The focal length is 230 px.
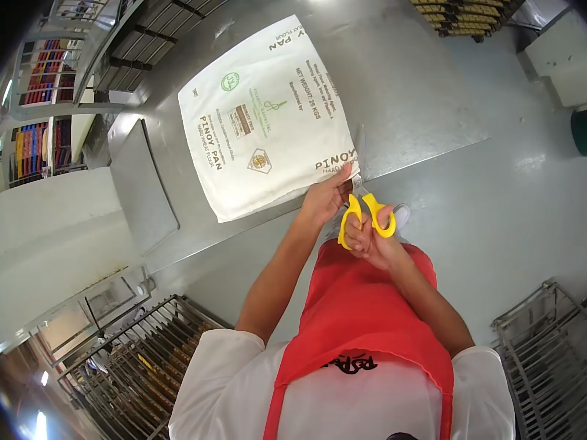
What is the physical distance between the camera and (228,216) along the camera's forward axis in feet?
1.853

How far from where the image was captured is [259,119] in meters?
0.499

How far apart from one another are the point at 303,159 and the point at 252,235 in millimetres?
1021

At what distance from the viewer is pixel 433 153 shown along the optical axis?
393 millimetres

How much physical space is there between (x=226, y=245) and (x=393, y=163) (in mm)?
1383

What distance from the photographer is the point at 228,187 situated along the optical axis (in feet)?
1.866

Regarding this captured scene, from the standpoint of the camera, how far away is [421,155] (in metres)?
0.404

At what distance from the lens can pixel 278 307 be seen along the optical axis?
409 mm

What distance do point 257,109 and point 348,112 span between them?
215 millimetres

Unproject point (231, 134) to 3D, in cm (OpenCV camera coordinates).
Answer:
(-16.2, -21.9, 53.5)

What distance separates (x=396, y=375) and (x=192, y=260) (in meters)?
2.069

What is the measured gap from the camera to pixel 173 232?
710mm

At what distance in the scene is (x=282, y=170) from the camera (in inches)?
20.07

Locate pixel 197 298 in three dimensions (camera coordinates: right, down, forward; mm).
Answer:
(-1117, 877, 2316)

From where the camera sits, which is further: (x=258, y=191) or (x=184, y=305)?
(x=184, y=305)

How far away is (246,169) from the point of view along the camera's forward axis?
54.1cm

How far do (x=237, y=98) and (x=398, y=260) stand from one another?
52.5cm

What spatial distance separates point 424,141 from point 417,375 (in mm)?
427

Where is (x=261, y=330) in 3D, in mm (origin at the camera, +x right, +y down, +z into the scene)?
(-65, 209, 389)
